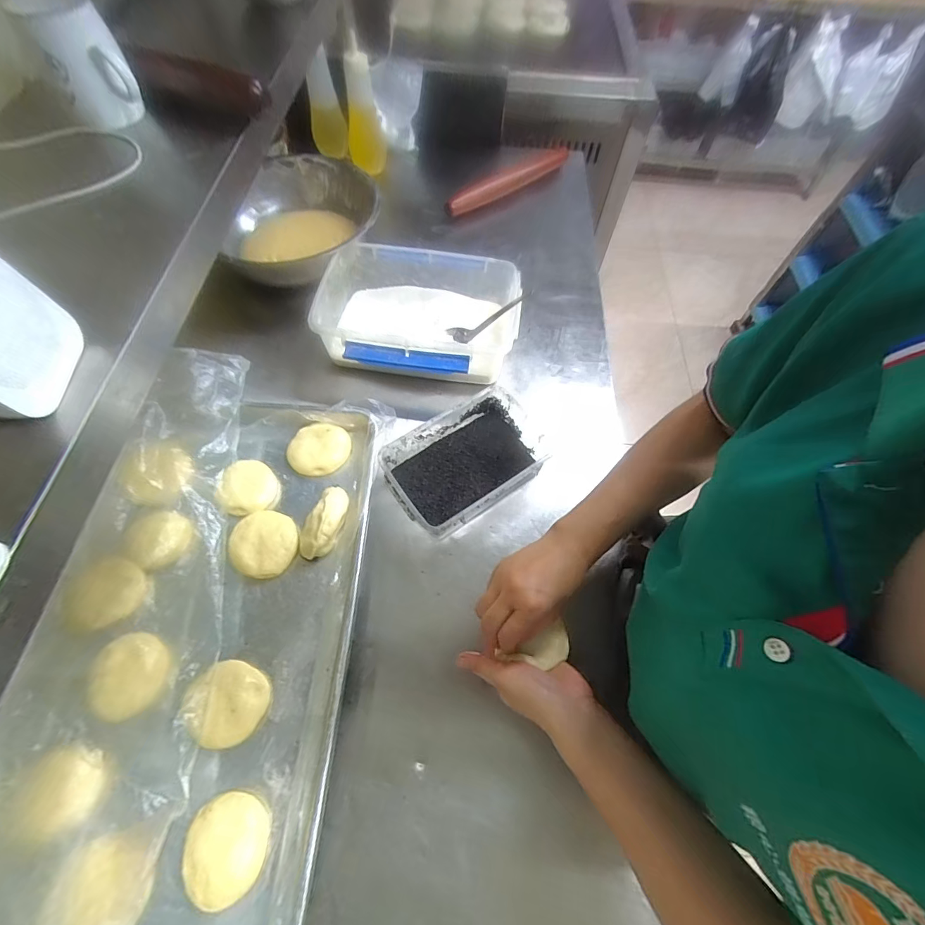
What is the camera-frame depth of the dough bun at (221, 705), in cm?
45.4
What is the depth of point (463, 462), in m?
0.548
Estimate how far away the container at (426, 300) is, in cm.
67.9
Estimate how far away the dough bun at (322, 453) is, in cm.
61.0
